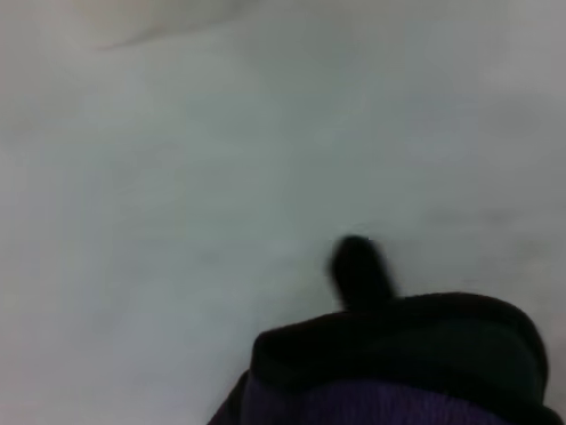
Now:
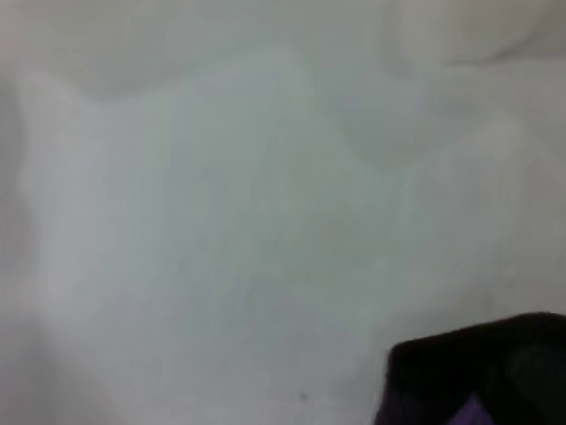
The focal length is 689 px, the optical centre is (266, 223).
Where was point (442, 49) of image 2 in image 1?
[121, 33]
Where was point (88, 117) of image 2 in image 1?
out of view
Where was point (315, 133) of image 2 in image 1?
[13, 129]
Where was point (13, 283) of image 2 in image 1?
out of view
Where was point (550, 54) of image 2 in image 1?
[216, 25]
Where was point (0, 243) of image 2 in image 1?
out of view
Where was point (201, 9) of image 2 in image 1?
out of view
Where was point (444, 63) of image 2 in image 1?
[125, 45]
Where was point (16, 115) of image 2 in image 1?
out of view
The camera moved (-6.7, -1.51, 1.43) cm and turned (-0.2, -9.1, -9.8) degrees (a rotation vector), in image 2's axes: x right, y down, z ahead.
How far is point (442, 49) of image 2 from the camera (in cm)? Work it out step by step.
Same point in image 1: (121, 33)
Lens distortion: small
Without the rotation = (121, 33) rotated by (0.2, 9.1, 9.8) degrees = (266, 21)
Parallax in x = 266 - 442 = -176 px
Pixels from centre = 266 - 266 = 0 px
Depth = (focal length * move right - pixels from centre * move ahead) / parallax = (689 * (-6.7) - 0 * 1.43) / (-176) = (-4616.3 - 0) / (-176) = -4616.3 / (-176) = 26.2 cm
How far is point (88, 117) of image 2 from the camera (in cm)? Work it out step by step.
Same point in image 1: out of view, so can't triangulate
Estimated depth ≈ 29.6 cm
